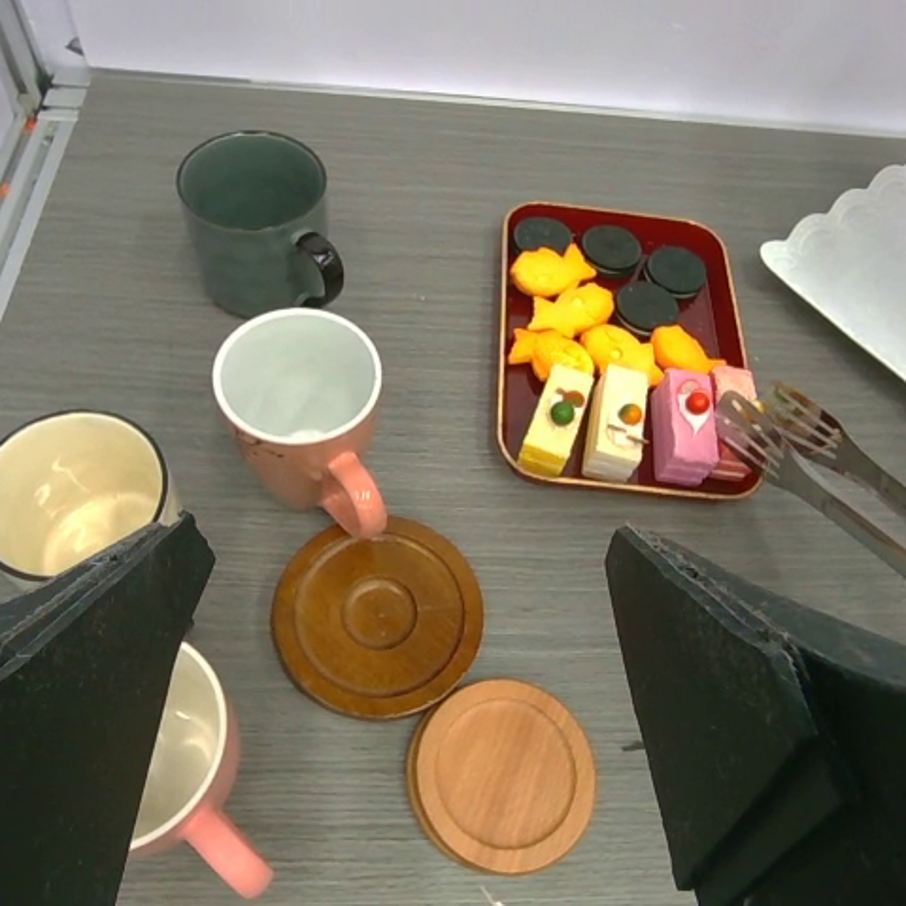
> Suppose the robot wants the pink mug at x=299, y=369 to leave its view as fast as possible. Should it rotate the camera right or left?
Right.
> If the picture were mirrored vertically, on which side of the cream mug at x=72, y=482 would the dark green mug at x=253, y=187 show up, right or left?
Right.
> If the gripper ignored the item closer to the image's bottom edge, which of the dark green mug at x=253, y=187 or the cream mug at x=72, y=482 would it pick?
The dark green mug.
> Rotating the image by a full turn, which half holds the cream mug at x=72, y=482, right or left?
Left.
